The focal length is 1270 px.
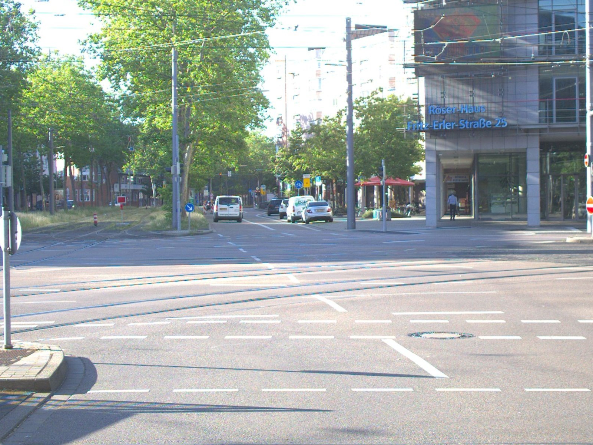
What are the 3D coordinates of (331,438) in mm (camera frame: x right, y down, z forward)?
(229, 1396, 8268)

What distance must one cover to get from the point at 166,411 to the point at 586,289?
12927 millimetres

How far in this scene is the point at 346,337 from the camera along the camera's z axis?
14.3m

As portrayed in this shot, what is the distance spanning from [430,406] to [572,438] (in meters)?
1.54

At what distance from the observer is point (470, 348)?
13.4 meters

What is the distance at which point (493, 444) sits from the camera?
8.06 m

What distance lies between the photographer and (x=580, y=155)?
67.8m

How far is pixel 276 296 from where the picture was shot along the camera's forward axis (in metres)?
20.7

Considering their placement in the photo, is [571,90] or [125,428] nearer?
[125,428]

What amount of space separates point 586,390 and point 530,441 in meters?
2.40

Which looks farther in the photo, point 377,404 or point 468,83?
point 468,83

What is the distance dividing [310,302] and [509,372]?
25.6 feet

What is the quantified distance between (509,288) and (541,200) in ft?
139

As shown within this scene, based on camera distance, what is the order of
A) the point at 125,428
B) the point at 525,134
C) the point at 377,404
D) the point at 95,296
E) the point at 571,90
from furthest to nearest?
the point at 571,90 → the point at 525,134 → the point at 95,296 → the point at 377,404 → the point at 125,428

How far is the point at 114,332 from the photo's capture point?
602 inches

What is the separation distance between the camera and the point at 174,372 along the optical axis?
11443 millimetres

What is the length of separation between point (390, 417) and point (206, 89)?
189 feet

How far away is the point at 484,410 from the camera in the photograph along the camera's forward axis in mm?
9383

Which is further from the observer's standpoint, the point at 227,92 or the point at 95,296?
the point at 227,92

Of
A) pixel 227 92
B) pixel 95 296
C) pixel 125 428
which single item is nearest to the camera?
pixel 125 428

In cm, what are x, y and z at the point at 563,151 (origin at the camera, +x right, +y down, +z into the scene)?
(1422, -377, 6767)

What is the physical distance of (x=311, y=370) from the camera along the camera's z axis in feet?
38.3

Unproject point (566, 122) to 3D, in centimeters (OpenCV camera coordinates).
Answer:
(1303, -477, 6126)
